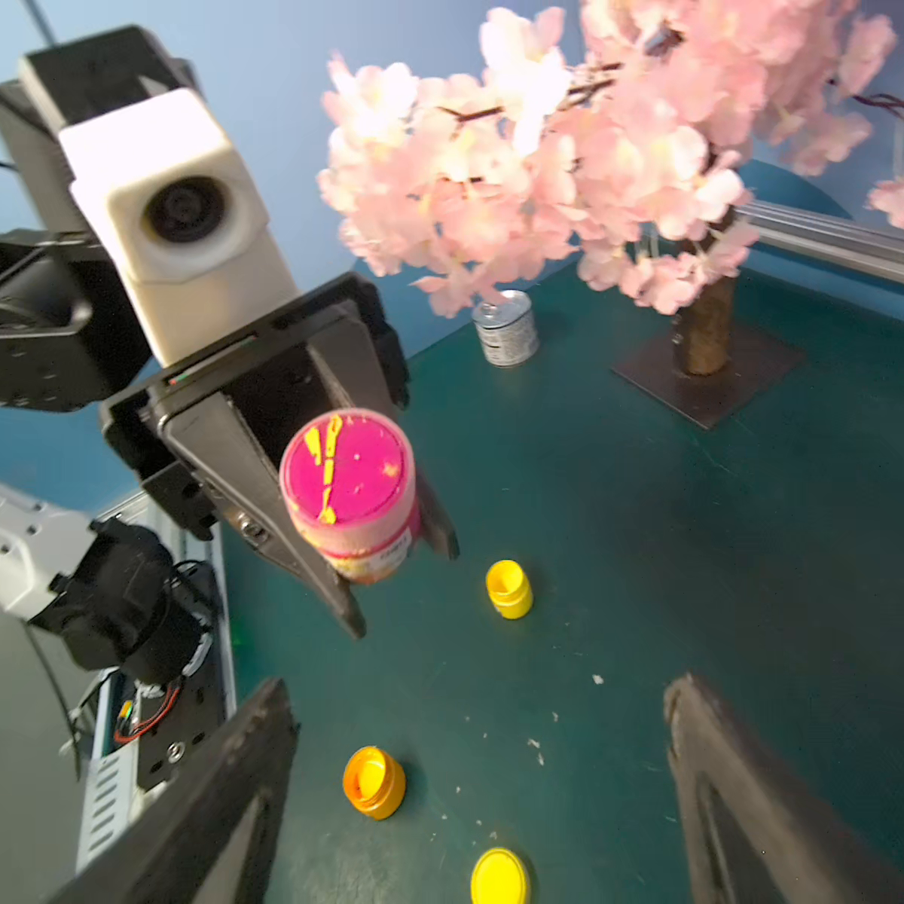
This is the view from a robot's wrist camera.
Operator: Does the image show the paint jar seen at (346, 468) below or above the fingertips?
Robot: Above
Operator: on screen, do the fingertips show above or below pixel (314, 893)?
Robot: Above
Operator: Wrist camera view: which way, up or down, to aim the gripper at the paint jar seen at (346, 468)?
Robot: Up
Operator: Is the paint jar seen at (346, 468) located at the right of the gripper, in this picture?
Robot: No
